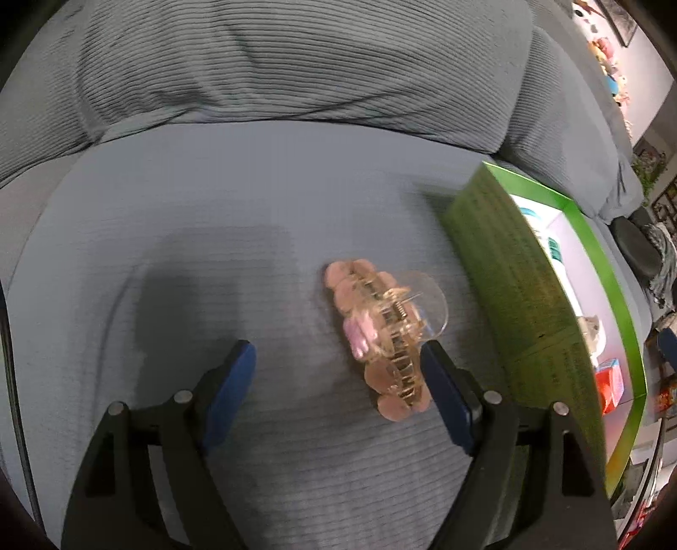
Which one is more distant from the lens: pixel [447, 324] or pixel [452, 482]? Answer in JSON.
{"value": "pixel [447, 324]"}
Check: the green box located at [516, 288] nearer than 310 millimetres to camera? Answer in JSON.
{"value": true}
which one closer to camera, pixel [474, 360] or pixel [140, 391]? Answer in JSON.
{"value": "pixel [140, 391]"}
Depth estimate for pixel [484, 341], please. I need it in millimetres. A rough figure will do. Answer in JSON.
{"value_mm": 169}
Straight-line distance, pixel [474, 360] to the green box located at [516, 288]? I need it in millimetres. A rough figure will do. Answer in JSON.
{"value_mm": 63}
